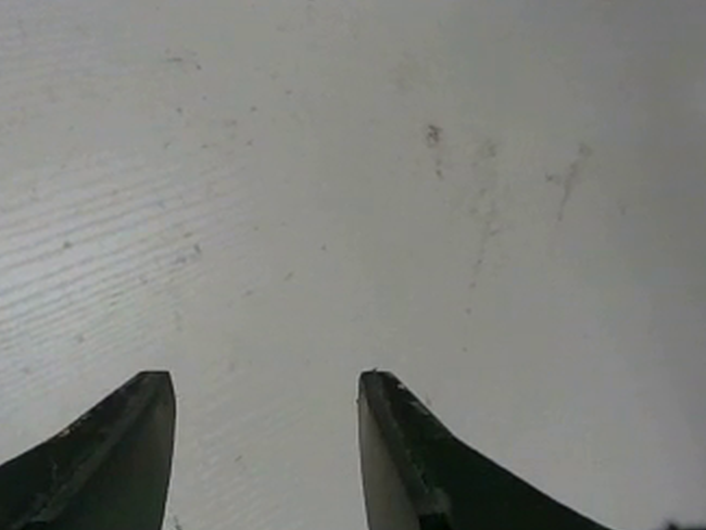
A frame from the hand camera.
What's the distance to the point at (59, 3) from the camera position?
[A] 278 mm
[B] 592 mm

A

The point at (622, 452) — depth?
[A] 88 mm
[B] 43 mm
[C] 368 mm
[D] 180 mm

C

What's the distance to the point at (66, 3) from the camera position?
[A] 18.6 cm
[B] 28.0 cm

B

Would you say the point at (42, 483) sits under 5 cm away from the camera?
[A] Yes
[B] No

B

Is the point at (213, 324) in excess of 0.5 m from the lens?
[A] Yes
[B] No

B

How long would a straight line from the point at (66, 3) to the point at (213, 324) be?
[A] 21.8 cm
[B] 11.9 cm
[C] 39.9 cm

B

